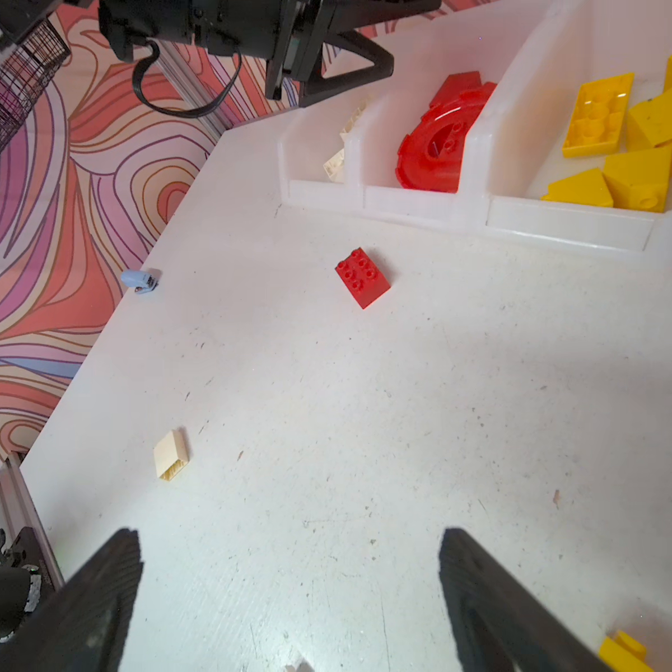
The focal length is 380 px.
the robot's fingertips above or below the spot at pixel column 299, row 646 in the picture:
above
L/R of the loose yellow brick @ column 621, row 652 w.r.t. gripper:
right
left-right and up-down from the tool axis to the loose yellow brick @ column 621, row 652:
right: 140 millimeters; down: 94 millimeters
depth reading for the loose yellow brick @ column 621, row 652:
159 millimeters
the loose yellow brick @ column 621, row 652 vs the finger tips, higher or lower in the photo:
lower
